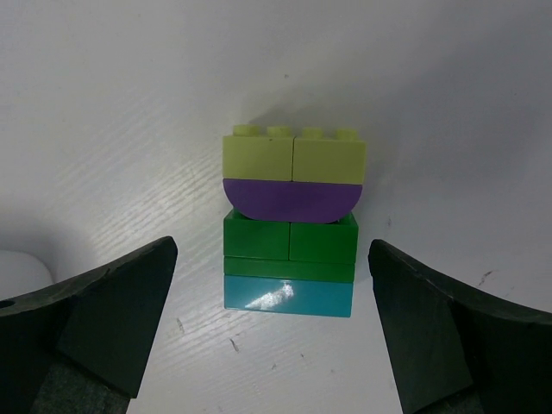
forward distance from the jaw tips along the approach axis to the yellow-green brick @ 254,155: 3.4 cm.
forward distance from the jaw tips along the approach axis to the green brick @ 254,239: 1.0 cm.
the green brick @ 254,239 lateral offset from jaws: 0.8 cm left.
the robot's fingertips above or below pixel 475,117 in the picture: Below.
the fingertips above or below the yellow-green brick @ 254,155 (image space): Below.
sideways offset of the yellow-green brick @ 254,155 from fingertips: 0.8 cm left.
